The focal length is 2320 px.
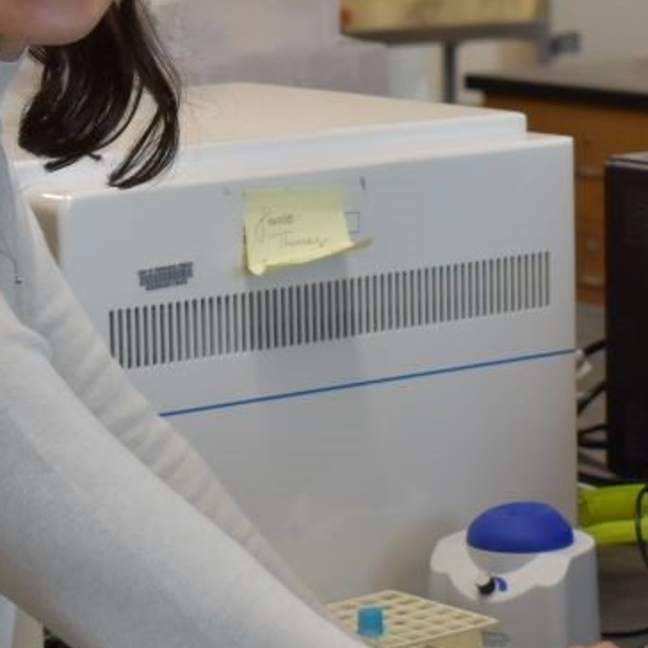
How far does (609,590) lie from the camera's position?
168 centimetres

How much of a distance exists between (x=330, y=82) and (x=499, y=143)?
729 millimetres

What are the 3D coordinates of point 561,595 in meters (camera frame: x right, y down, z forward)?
(0.15, 0.17, 1.50)

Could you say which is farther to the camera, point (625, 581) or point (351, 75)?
point (351, 75)

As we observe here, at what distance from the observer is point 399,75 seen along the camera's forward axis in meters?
5.57

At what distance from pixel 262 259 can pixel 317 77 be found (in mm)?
869

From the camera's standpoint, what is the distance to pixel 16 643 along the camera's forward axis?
1450 millimetres

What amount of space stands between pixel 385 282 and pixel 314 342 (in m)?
0.07

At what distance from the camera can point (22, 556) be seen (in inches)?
39.5

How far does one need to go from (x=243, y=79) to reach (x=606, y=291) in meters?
0.58

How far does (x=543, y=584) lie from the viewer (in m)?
1.50

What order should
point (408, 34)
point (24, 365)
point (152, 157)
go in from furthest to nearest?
point (408, 34)
point (152, 157)
point (24, 365)

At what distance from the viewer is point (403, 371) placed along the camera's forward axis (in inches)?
64.8

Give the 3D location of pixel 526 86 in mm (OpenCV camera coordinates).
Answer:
(405, -476, 4630)

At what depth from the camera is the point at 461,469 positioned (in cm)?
168

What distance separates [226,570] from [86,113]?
0.44 meters

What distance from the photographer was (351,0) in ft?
16.9

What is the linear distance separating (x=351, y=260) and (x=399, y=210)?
0.18 feet

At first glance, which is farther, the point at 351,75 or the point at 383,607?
the point at 351,75

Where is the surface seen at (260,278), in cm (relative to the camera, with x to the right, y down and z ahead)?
(-4, -3, 157)

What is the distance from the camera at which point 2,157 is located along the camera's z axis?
125 cm

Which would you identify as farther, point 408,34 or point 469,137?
point 408,34

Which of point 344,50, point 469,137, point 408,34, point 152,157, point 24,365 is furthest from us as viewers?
point 408,34
